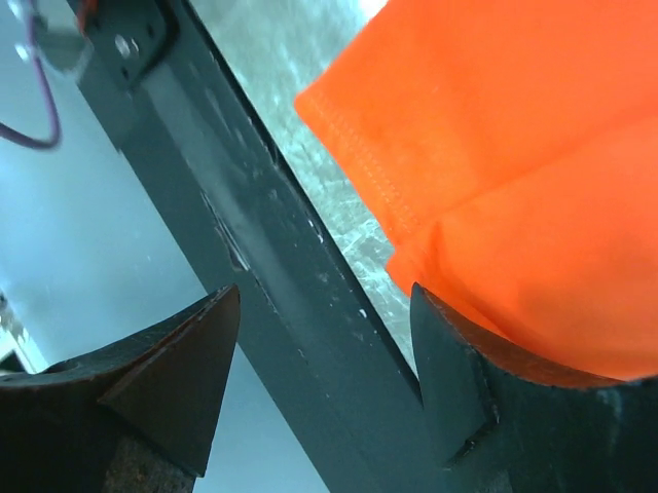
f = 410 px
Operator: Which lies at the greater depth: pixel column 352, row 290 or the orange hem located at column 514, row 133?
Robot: Pixel column 352, row 290 is further away.
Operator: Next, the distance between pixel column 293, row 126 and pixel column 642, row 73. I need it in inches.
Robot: Roughly 6.5 inches.
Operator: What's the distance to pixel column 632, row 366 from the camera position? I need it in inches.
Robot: 6.7 inches.
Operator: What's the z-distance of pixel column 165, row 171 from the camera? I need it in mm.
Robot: Maybe 295 millimetres.
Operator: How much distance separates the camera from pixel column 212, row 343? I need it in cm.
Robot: It's about 11.6 centimetres away.
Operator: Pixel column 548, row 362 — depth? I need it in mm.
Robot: Looks like 81 millimetres.
